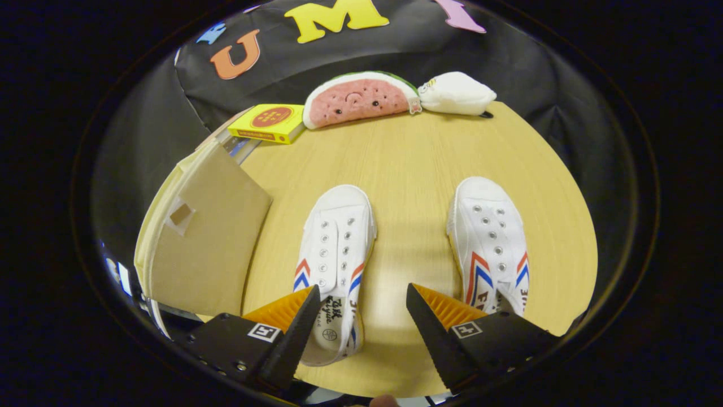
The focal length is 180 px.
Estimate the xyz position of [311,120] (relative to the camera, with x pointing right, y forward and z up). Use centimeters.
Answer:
(-14.1, 39.9, 25.3)

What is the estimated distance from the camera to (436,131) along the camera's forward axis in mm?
338

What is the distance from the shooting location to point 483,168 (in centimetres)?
24.9

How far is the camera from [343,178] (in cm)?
29.9

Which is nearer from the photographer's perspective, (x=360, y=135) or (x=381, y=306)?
(x=381, y=306)

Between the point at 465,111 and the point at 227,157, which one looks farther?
the point at 465,111

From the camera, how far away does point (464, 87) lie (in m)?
0.27

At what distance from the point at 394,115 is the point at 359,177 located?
10.17 inches

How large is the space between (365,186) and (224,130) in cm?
58.5

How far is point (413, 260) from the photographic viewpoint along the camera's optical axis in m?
0.19

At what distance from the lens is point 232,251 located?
0.674ft

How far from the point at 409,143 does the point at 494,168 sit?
0.554 ft

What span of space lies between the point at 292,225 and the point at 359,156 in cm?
18.6

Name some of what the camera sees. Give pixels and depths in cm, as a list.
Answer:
- pale wood-grain desk [418, 164]: 28.4 cm

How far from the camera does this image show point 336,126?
16.82 inches

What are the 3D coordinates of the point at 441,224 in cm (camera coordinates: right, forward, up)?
(9.0, 20.6, -2.4)

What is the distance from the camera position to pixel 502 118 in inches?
13.47

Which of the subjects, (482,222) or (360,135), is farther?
(360,135)
